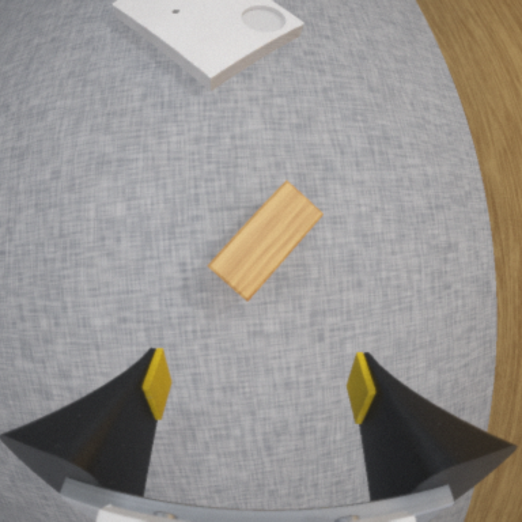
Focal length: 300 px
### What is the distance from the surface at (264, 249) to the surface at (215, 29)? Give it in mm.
174

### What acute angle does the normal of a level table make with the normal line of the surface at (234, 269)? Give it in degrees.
0

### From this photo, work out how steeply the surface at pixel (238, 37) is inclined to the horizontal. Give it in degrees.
0

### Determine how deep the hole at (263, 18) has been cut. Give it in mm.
6

